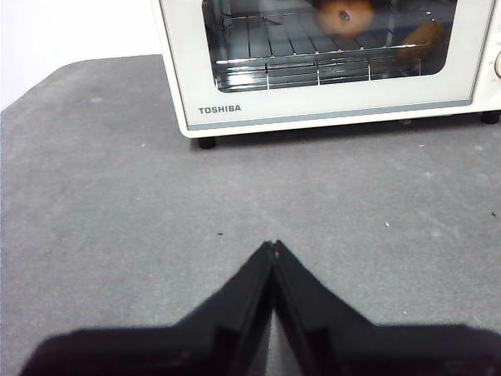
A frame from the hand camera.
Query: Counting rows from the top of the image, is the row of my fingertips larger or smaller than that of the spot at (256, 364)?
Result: smaller
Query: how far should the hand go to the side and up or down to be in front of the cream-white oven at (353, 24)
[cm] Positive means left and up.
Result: (-7.1, 8.0)
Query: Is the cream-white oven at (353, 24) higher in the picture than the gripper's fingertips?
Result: yes
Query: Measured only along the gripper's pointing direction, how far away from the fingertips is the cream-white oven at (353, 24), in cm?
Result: 25.9
